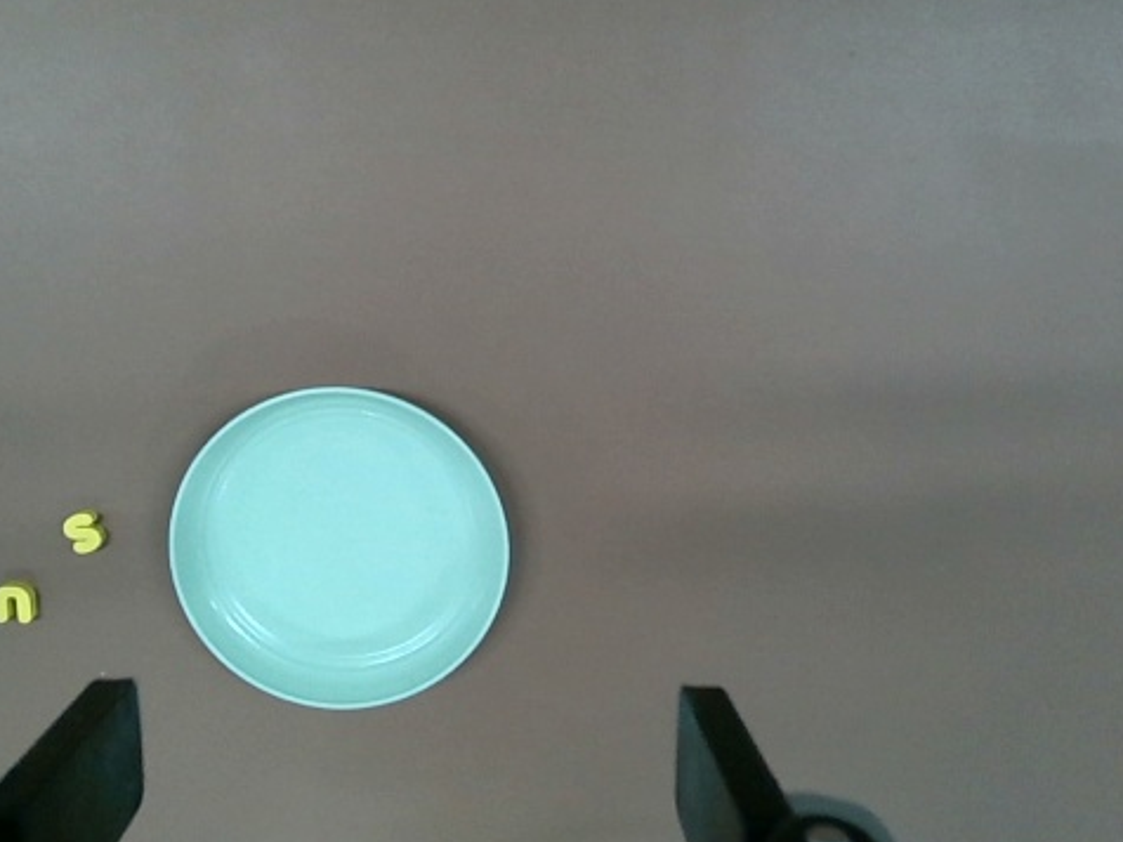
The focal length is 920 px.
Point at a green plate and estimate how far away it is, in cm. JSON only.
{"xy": [343, 548], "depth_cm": 55.4}
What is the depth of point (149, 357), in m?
0.536
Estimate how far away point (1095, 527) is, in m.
0.557
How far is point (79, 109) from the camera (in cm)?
51.0
